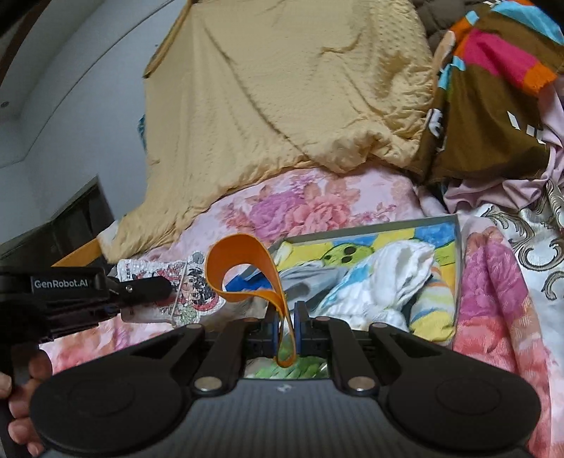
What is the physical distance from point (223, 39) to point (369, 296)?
1124 millimetres

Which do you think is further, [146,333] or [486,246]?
[146,333]

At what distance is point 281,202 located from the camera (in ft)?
2.01

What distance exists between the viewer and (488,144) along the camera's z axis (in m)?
0.27

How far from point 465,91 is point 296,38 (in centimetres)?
73.9

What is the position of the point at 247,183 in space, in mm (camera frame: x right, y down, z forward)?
(-105, -165, 695)

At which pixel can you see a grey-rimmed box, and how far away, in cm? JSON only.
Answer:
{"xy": [458, 247], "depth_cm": 29.4}

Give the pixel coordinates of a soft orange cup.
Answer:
[247,268]

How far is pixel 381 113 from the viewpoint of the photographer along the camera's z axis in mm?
604

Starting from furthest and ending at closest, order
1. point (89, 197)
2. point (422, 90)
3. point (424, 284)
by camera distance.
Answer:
point (89, 197), point (422, 90), point (424, 284)

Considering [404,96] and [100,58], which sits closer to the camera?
[404,96]

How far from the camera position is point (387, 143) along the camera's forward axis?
50.9 centimetres

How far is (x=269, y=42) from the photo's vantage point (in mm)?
782

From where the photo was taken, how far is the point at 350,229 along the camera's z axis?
0.47 metres

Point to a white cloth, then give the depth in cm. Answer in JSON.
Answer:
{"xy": [388, 278], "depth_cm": 20.4}

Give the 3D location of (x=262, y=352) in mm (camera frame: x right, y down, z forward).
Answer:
(-9, 39, 89)

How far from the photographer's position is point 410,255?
218mm

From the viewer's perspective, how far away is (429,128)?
0.40m

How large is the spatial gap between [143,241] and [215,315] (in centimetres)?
65.1

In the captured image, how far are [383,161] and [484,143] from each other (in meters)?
0.30
